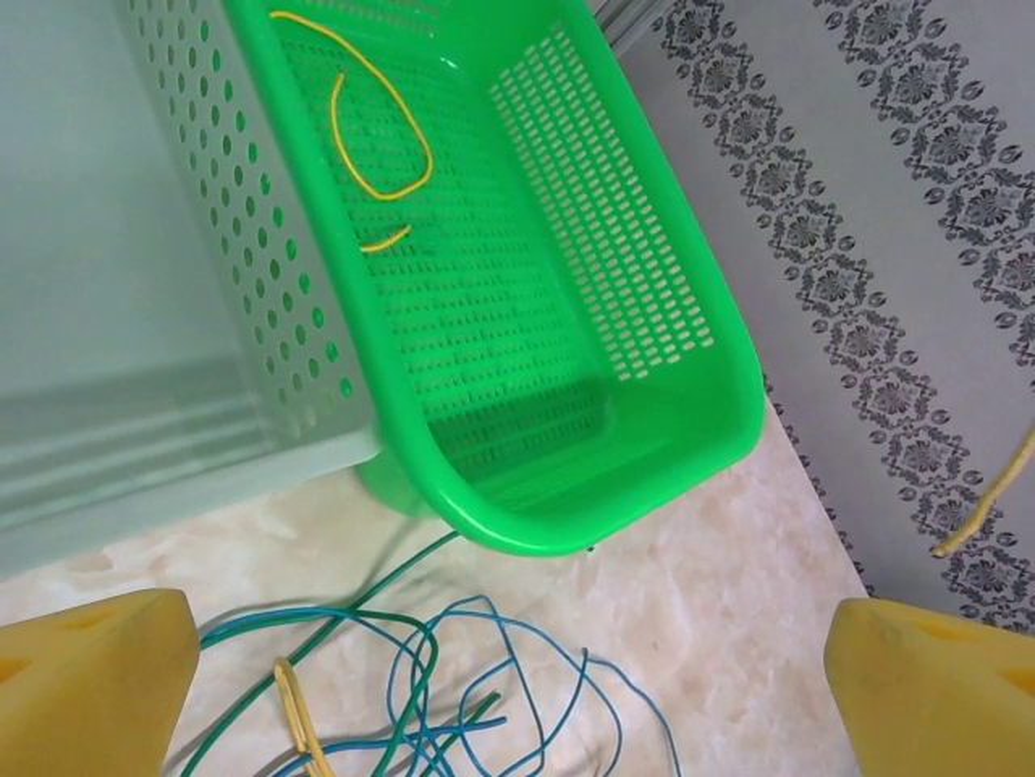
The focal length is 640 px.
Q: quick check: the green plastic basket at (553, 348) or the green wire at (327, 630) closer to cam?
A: the green wire
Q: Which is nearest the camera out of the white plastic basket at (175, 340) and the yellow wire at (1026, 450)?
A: the white plastic basket
